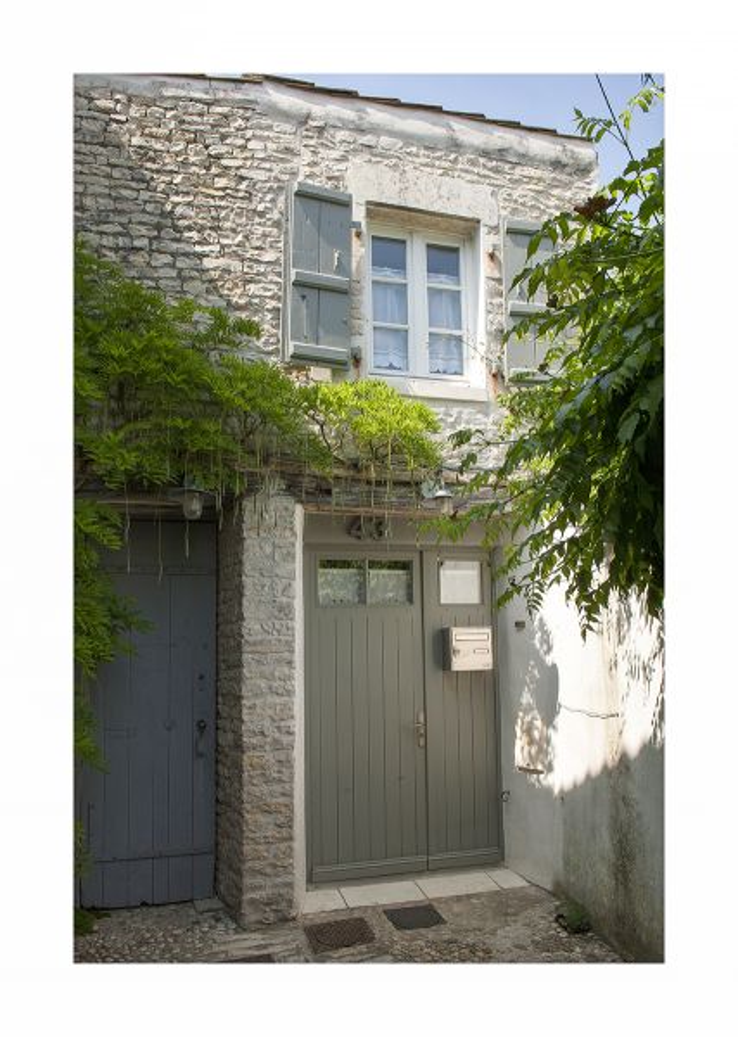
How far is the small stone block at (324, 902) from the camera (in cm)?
417.2
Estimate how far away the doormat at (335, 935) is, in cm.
380.1
